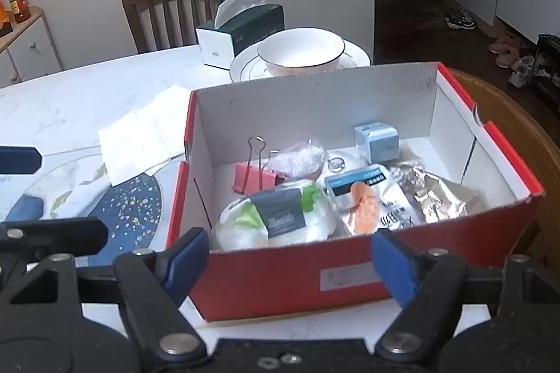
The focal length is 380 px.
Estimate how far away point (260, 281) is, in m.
0.26
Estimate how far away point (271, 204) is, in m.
0.33
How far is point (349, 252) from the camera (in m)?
0.24
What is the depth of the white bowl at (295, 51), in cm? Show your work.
Physical size ≈ 11.7 cm
Opposite edges: (258, 54), (345, 47)
Size in pixels = √((345 - 258)² + (54 - 47)²) = 87 px
Depth = focal length · physical size / size in pixels = 380 · 11.7 / 87 = 51.1 cm
